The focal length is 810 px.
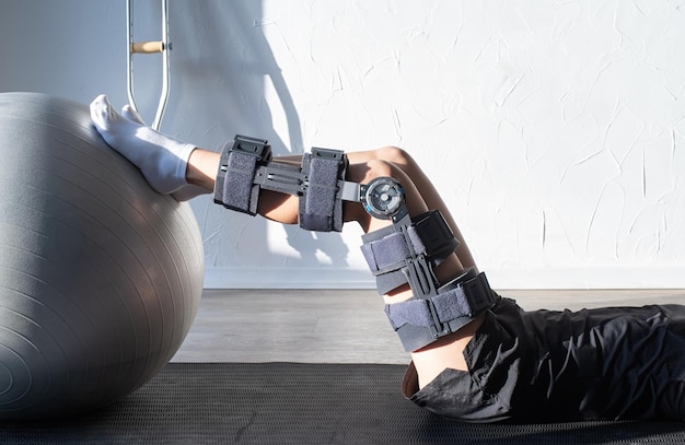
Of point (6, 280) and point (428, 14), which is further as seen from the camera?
point (428, 14)

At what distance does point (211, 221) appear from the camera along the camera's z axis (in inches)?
144

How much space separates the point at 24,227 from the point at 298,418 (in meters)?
0.71

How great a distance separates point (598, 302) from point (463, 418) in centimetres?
173

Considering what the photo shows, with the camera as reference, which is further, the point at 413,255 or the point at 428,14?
the point at 428,14

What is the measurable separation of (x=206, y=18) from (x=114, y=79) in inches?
19.7

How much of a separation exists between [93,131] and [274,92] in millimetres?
1853

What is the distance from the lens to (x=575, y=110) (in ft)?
11.4

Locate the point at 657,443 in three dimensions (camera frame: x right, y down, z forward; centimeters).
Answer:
(63, 44, 161)

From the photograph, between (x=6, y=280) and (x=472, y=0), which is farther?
(x=472, y=0)

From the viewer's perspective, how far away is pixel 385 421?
1.78 metres

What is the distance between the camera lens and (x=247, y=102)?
11.8ft

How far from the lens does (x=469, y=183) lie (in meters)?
3.55

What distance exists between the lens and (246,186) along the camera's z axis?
1733 millimetres

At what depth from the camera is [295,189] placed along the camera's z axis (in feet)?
5.62

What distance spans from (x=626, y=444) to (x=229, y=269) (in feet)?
7.74

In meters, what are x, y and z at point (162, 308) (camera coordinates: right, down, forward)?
(-0.39, 0.19, 1.75)

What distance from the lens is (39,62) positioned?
361 cm

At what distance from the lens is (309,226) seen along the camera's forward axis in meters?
1.73

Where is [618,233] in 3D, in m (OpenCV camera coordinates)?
(1.21, 0.05, 3.54)

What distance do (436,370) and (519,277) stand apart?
1.93 metres
